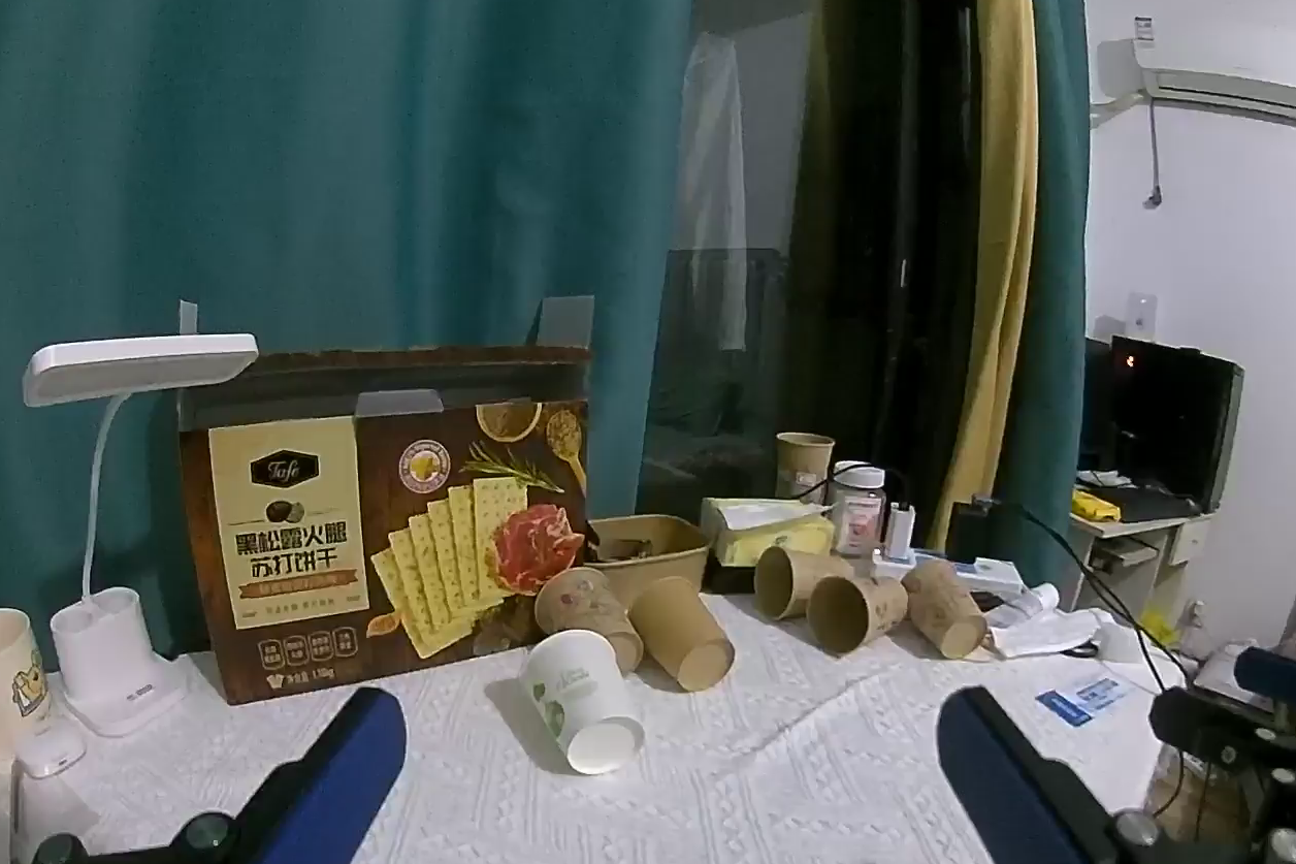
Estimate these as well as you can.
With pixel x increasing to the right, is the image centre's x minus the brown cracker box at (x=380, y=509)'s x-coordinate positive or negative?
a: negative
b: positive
b

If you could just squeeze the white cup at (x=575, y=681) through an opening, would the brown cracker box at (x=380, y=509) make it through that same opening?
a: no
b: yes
a

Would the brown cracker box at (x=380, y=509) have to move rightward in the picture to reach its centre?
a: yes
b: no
a

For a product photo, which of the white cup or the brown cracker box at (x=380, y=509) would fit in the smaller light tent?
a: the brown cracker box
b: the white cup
b

